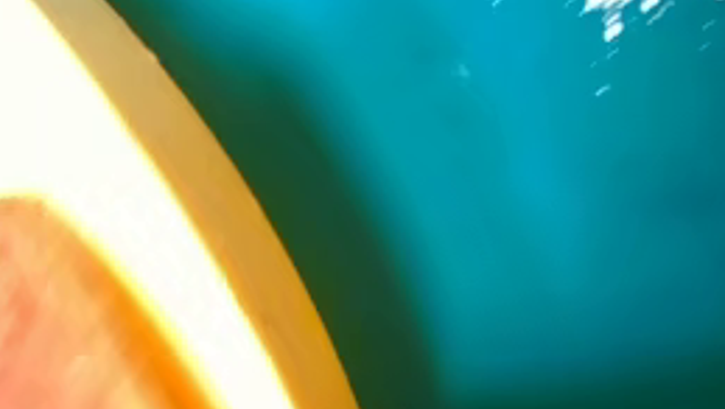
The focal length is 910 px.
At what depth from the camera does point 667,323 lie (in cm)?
7.6

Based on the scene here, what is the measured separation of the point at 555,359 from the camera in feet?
0.265

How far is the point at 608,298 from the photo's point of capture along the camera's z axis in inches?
3.04

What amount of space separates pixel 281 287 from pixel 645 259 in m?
0.034

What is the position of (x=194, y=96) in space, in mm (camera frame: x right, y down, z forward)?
(-16, -10, 89)

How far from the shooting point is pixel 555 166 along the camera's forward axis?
76 mm

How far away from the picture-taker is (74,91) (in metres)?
0.089

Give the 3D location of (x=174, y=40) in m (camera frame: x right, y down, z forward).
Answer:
(-0.017, -0.015, 0.088)

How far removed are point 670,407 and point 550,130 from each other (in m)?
0.027

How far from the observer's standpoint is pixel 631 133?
0.073m

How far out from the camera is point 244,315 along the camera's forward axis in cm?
8.5

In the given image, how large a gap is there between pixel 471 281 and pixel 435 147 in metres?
0.013

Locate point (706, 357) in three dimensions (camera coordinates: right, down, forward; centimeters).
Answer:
(2.9, 1.3, 7.5)

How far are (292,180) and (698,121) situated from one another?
0.037 meters

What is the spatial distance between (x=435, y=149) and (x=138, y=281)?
3.4cm

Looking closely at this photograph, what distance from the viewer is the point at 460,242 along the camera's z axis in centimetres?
8.1

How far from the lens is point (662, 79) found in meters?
0.071

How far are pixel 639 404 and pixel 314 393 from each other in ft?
0.100
